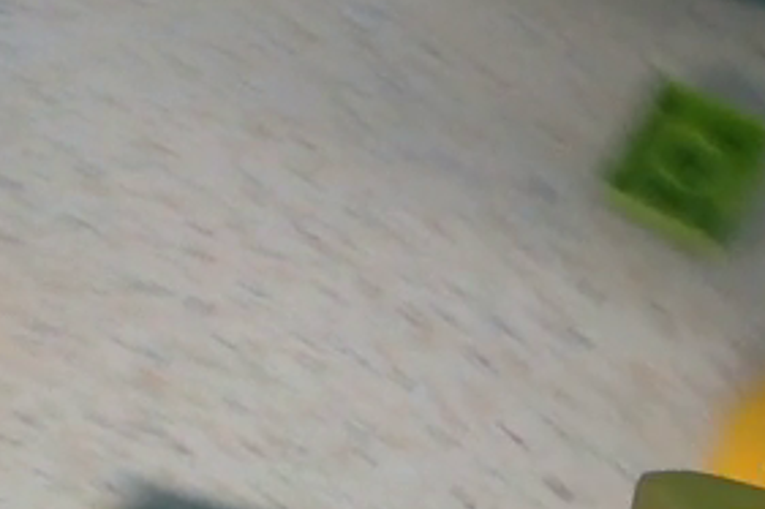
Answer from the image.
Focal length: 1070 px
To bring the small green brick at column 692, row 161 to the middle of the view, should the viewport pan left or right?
right

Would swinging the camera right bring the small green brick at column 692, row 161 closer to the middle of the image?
yes

